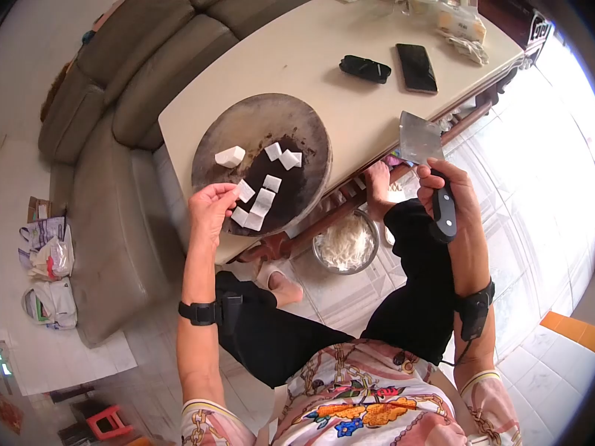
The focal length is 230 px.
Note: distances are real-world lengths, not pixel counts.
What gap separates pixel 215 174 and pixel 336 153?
10.00 inches

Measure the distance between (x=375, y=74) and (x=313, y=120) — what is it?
0.626 ft

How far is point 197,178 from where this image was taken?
1.563 ft

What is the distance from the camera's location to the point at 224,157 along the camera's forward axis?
0.415 m

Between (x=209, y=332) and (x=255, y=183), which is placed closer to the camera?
(x=209, y=332)

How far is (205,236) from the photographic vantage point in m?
0.316

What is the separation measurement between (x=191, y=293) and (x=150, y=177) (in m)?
1.208

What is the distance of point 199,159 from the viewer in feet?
1.588

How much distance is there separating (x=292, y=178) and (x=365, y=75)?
290 millimetres

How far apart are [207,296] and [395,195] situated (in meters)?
0.714

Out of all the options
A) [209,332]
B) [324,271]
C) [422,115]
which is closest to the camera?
[209,332]

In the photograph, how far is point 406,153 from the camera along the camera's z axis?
292mm

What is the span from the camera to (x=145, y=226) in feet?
2.920

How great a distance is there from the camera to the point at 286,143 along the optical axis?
41.3 centimetres

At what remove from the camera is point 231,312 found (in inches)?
13.09

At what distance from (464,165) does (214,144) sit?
898mm

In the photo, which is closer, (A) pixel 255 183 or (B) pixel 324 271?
(A) pixel 255 183

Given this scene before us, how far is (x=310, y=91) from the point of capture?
45.2 centimetres

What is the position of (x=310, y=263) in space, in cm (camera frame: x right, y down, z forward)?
(5.4, 16.1, 89.5)

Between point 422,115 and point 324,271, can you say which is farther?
point 324,271

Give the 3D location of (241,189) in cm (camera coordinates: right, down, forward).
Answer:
(-9.8, -5.9, 39.2)

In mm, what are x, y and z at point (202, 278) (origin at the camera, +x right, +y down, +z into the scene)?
(-142, 83, 315)

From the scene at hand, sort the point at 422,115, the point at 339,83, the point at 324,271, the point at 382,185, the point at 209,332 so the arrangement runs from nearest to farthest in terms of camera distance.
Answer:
the point at 209,332, the point at 422,115, the point at 339,83, the point at 382,185, the point at 324,271
